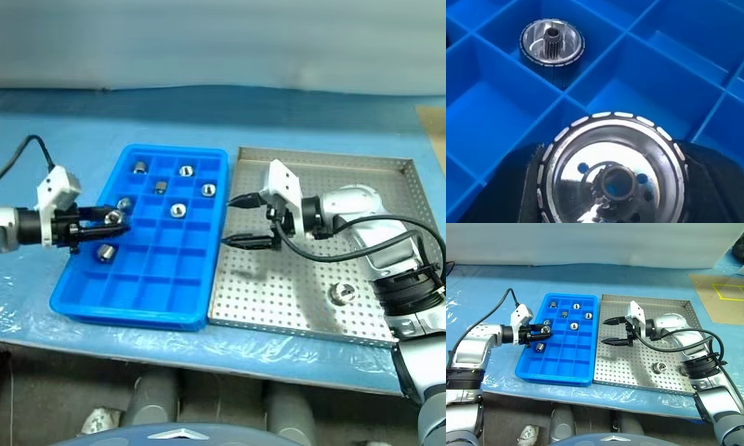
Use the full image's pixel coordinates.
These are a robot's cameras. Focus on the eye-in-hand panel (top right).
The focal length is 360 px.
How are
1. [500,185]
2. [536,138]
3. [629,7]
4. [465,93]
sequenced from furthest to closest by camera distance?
[629,7] > [465,93] > [536,138] > [500,185]

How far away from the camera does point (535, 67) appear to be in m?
0.183

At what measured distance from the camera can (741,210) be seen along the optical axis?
6.9 centimetres

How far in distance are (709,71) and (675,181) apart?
140mm

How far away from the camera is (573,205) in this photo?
3.56 inches

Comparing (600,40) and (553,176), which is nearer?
(553,176)

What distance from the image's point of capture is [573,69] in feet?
0.626

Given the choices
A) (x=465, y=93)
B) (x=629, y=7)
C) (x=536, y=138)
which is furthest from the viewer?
(x=629, y=7)

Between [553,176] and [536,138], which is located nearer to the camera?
[553,176]

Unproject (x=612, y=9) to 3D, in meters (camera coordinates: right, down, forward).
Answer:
(0.011, -0.065, 0.235)

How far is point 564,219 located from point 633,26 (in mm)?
125

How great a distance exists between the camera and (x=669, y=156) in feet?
0.307

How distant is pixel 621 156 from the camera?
96 mm

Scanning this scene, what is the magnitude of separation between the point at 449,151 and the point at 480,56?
1.97 inches

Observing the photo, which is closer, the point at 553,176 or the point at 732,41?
the point at 553,176

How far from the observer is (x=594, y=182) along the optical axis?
0.300 feet

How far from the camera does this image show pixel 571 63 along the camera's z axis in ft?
0.611

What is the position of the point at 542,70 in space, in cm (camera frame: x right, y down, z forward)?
(-2.7, -2.1, 18.3)

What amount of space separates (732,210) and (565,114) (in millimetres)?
104

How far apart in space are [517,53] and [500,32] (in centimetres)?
1.7

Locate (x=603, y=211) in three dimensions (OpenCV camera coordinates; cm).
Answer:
(0.2, 2.5, 9.0)

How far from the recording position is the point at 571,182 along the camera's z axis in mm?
92
